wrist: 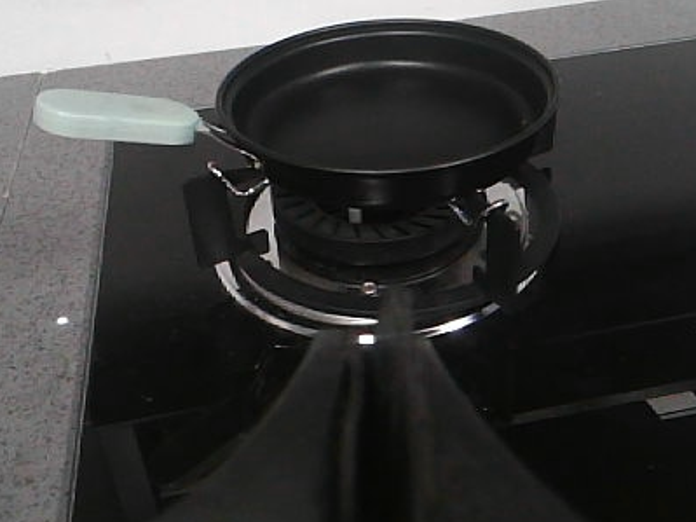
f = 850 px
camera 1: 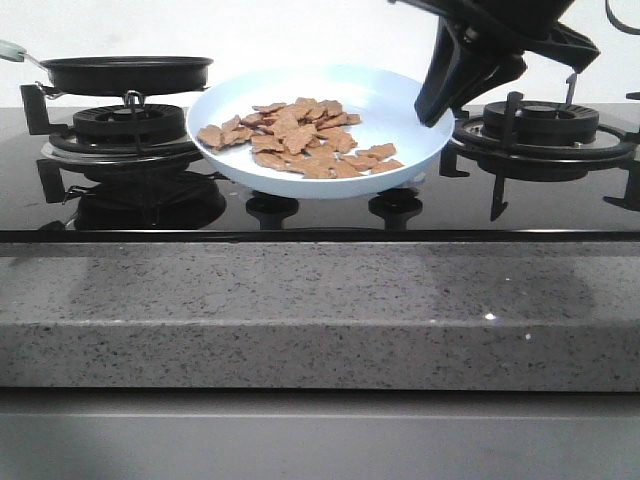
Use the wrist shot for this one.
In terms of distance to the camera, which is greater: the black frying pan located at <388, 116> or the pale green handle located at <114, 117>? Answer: The black frying pan
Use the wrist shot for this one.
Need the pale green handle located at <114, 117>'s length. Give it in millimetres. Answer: 65 millimetres
